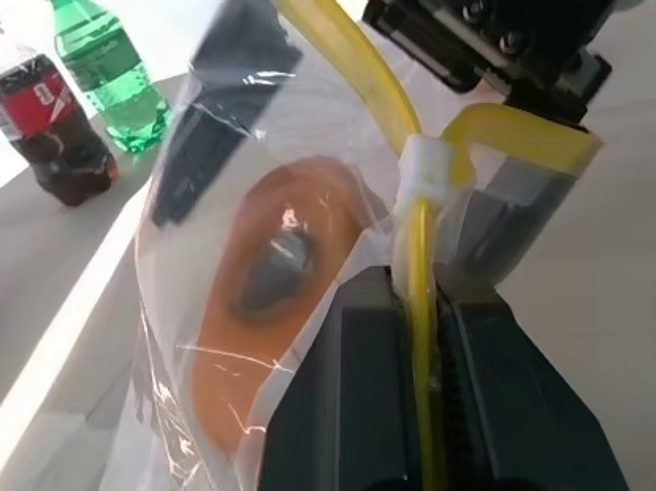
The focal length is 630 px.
lens-to-spot at pixel (472,327) distance: 72 mm.
the spot at pixel (54,8) depth from viewpoint: 509 mm.
the spot at pixel (254,277)–the spot at pixel (472,327) distance: 74 mm.
depth reading for the spot at pixel (254,277): 138 mm.
